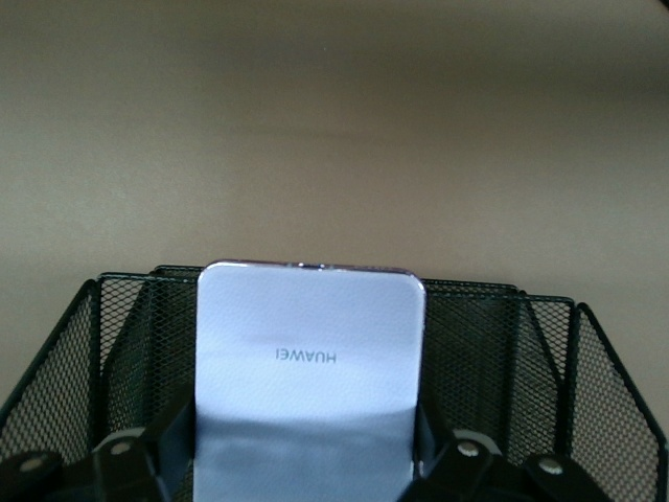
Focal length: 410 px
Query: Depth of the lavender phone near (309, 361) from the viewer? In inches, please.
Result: The distance from the camera to the lavender phone near (309, 361) is 5.1 inches.
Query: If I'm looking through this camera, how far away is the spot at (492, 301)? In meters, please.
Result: The spot at (492, 301) is at a depth of 0.271 meters.
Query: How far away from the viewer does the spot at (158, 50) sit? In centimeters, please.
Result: The spot at (158, 50) is at a depth of 25.9 centimeters.
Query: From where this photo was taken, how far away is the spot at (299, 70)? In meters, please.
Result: The spot at (299, 70) is at a depth of 0.265 meters.
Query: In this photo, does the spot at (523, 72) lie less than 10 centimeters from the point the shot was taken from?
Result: no
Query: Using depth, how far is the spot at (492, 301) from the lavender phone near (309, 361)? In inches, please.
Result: From the spot at (492, 301) to the lavender phone near (309, 361) it is 7.1 inches.
